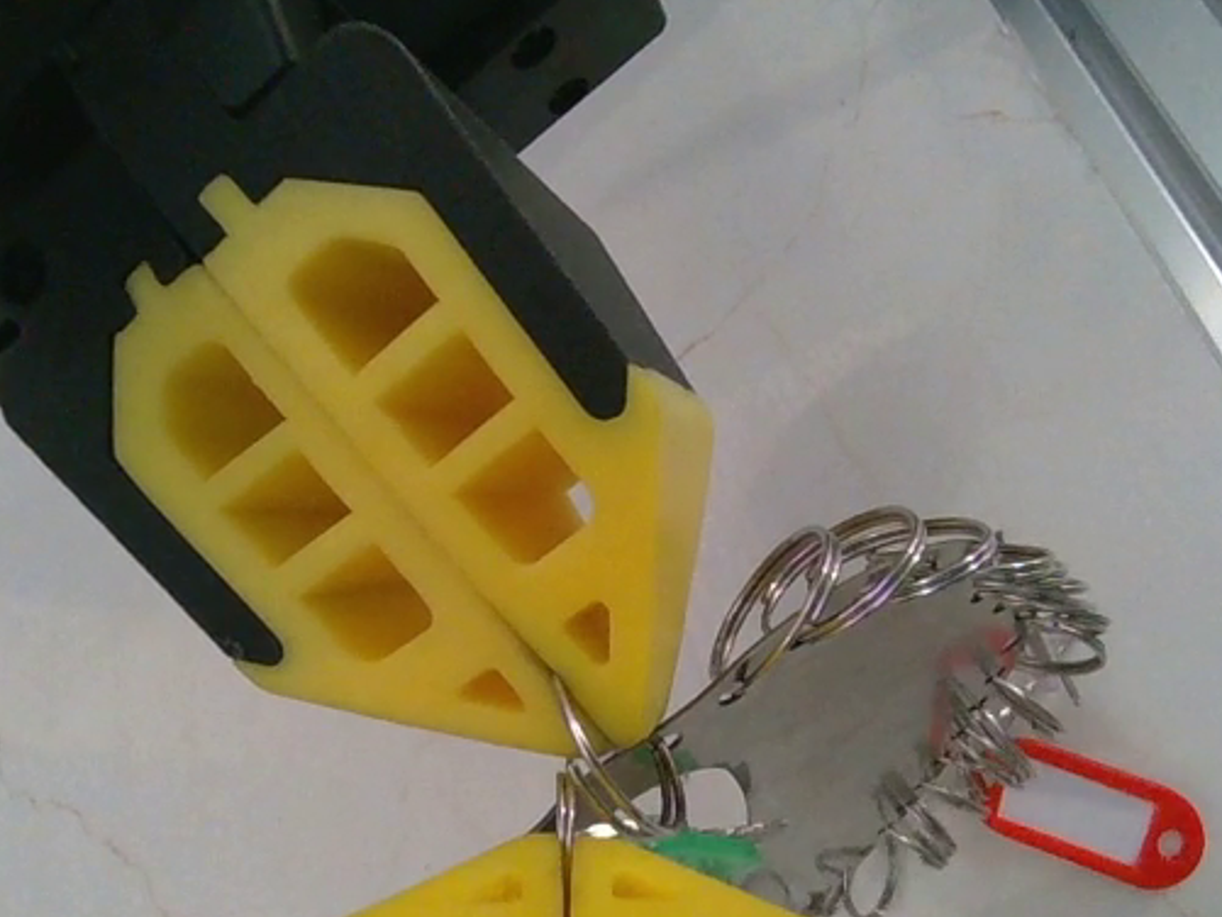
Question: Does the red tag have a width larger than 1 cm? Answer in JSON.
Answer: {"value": true}

